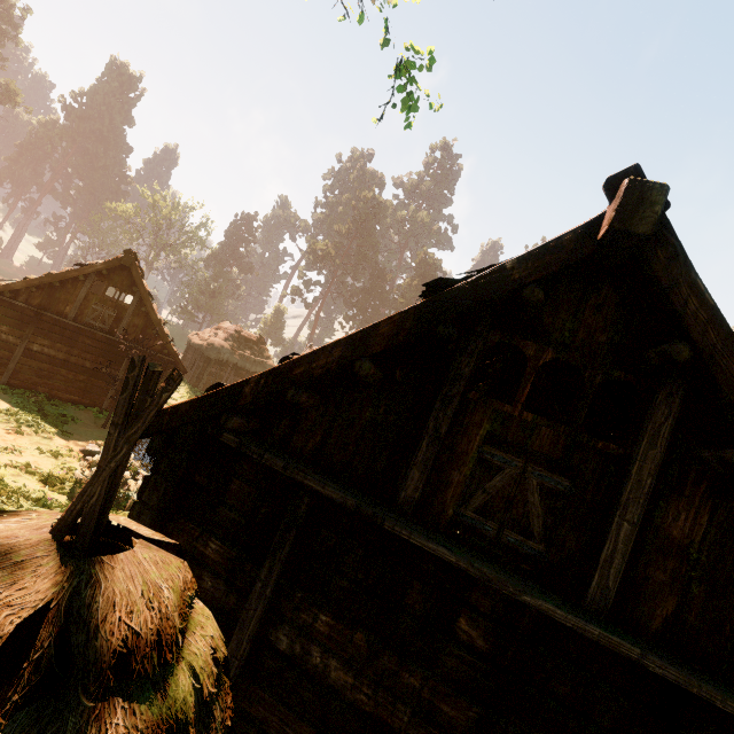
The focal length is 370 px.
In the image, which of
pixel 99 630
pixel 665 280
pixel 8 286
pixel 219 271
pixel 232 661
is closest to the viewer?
pixel 99 630

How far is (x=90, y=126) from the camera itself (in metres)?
67.8

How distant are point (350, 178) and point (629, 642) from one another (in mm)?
88176

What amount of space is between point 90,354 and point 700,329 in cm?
2249

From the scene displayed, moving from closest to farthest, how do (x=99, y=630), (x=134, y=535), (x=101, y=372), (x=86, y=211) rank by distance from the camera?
(x=99, y=630)
(x=134, y=535)
(x=101, y=372)
(x=86, y=211)

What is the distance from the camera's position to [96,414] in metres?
18.0

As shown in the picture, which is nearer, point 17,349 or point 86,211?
point 17,349

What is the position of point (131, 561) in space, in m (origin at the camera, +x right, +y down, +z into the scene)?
(-1.20, 0.99, 1.87)

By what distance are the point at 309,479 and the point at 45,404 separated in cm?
1832

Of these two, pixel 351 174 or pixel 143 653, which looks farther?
pixel 351 174

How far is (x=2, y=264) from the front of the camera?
2415 inches

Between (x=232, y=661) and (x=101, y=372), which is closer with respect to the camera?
(x=232, y=661)

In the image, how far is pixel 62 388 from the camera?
1792 cm

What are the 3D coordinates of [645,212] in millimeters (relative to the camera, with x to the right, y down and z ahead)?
(2630, -1459, 3471)

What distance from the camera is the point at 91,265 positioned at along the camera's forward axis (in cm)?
1761

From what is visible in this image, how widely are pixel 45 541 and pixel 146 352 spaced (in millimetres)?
20618

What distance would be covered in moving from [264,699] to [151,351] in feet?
62.9

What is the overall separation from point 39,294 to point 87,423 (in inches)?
258

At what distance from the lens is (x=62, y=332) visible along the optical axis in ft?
57.7

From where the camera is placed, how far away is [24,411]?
13953mm

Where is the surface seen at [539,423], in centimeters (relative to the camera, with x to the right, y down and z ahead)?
(194, 64, 412)

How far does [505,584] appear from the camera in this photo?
3520 millimetres

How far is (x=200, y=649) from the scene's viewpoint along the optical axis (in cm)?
201
